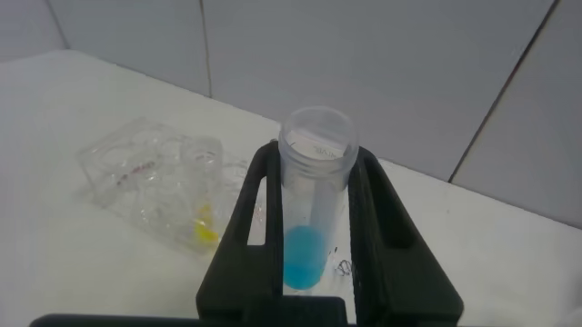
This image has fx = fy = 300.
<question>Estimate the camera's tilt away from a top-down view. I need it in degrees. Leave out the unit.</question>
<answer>51</answer>
